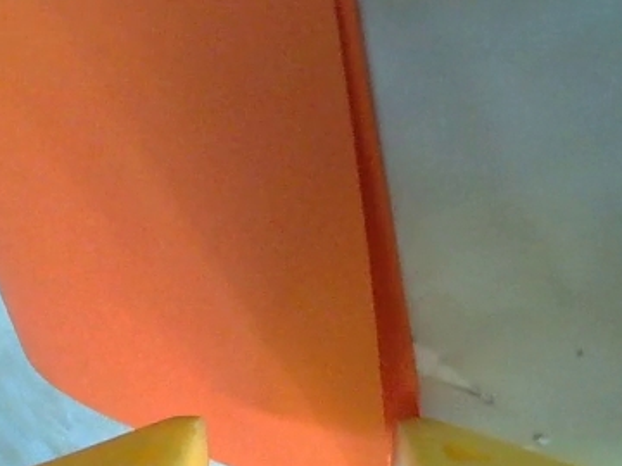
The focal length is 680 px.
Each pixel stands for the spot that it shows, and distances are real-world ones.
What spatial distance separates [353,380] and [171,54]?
0.049m

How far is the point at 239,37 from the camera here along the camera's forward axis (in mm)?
75

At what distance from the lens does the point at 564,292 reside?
0.226 feet

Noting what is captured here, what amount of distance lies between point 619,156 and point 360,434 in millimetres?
58

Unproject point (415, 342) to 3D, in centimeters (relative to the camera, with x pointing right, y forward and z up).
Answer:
(1.3, 8.5, -1.3)

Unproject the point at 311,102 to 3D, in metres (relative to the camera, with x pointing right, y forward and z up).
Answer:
(0.000, 0.074, 0.014)

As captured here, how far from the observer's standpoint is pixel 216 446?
13.0 centimetres

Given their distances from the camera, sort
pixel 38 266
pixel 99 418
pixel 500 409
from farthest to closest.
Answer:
pixel 99 418
pixel 38 266
pixel 500 409

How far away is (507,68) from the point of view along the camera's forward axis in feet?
0.196

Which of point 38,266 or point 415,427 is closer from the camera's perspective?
point 415,427

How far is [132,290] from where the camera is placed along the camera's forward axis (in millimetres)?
119

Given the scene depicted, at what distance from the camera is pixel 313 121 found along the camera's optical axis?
2.94 inches

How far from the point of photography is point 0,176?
12.7cm

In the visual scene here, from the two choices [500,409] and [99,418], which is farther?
[99,418]

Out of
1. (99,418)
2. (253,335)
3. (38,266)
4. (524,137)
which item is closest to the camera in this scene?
(524,137)

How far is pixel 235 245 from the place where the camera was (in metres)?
0.095

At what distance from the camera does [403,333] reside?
0.279 ft

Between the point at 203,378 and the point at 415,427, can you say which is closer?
the point at 415,427

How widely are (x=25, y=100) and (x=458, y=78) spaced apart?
7.5 cm

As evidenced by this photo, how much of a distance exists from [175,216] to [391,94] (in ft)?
0.144

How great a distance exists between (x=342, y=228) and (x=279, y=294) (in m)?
0.018

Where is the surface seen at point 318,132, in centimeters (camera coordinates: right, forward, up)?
(0.1, 7.5, 1.1)

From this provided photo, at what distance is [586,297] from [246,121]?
4.2cm
